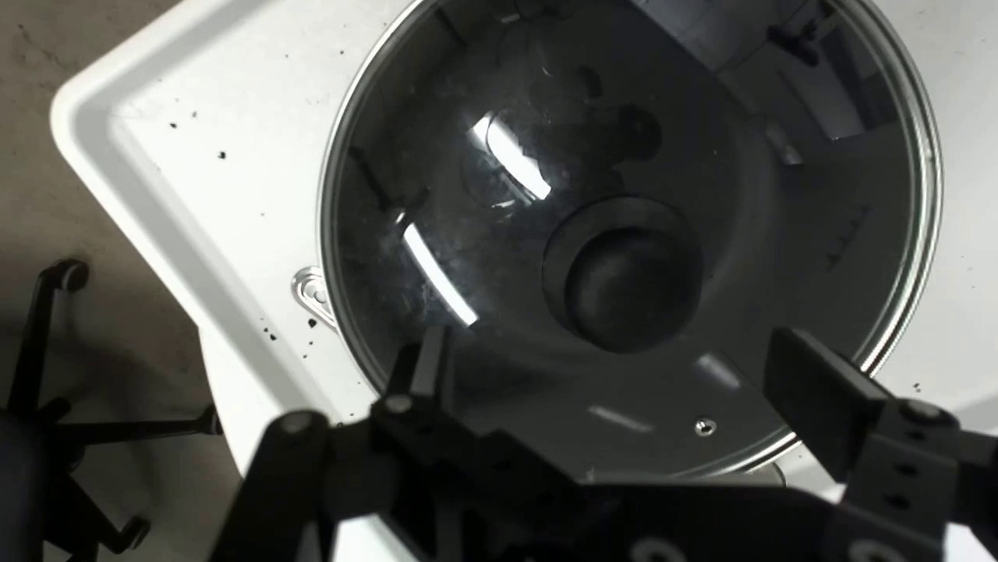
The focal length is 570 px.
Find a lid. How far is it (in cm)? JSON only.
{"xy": [621, 229], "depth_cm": 18.9}
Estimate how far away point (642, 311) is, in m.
0.192
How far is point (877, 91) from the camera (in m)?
0.216
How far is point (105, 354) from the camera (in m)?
1.346
